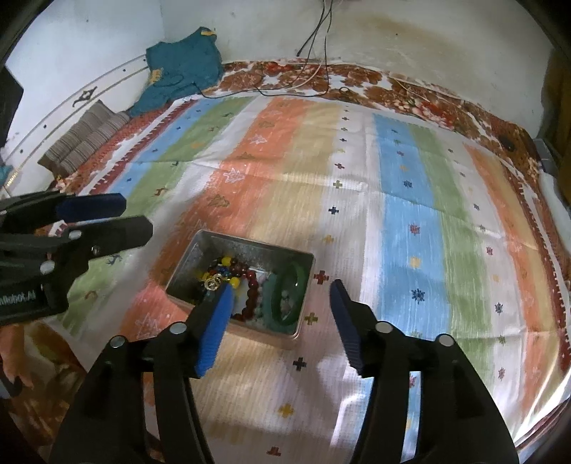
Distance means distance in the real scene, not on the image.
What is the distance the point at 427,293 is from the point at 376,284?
8.1 cm

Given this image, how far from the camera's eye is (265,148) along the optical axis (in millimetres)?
444

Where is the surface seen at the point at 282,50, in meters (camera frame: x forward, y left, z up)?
(0.754, 0.011, 0.845)

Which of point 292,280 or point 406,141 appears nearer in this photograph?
point 292,280

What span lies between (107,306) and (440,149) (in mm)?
806

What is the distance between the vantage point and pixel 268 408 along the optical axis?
0.169 meters

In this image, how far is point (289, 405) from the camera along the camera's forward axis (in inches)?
6.76

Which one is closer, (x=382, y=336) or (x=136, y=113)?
(x=382, y=336)

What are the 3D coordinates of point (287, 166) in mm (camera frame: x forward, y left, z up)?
(403, -4, 125)

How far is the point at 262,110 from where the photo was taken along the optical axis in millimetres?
552

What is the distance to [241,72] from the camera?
2.486 ft

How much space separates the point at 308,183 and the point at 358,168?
0.112m

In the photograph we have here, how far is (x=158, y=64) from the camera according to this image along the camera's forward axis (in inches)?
27.82

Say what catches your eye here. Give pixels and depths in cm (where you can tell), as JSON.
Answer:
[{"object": "striped bedspread", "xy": [410, 221], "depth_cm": 31.9}, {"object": "green bangle", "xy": [289, 293]}]

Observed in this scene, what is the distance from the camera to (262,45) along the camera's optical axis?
2.463 ft

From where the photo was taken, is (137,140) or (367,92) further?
(367,92)

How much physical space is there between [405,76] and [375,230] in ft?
2.808

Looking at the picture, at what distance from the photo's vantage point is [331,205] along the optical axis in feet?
1.132
